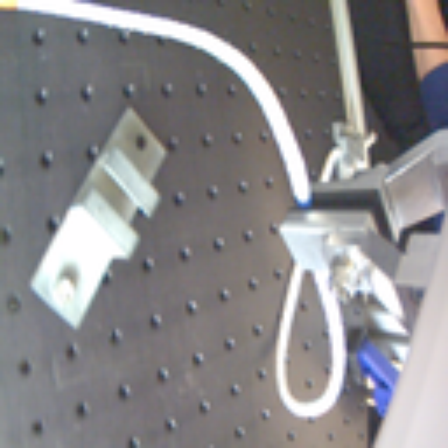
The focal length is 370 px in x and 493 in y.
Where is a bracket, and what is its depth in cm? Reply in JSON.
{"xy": [96, 218], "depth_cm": 16.4}
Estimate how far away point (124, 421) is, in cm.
19.9
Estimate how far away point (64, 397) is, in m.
0.180
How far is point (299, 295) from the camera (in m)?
0.290
